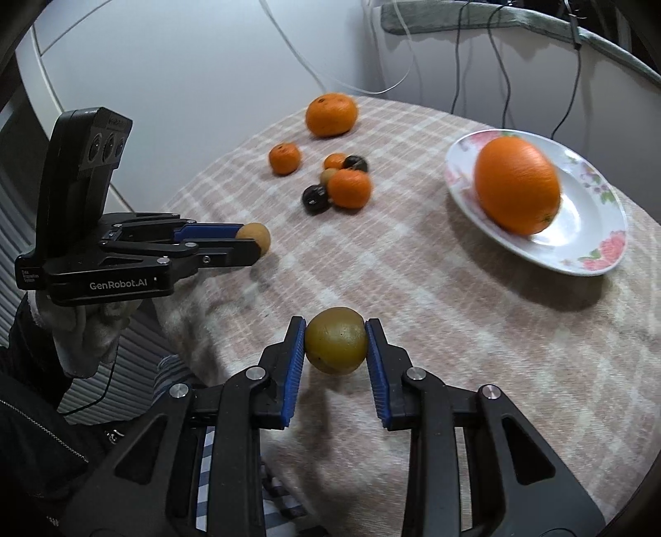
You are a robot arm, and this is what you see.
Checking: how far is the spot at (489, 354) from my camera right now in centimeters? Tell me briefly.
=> 11.9 cm.
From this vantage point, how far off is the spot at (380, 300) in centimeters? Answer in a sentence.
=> The depth is 16.1 cm.
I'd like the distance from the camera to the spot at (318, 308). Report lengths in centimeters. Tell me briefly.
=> Around 16.9 cm.
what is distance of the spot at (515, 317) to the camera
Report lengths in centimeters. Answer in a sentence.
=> I'd estimate 12.7 cm.
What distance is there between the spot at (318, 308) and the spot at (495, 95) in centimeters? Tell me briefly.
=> 51.4 cm
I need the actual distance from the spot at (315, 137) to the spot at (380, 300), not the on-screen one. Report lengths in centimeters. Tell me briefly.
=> 27.2 cm
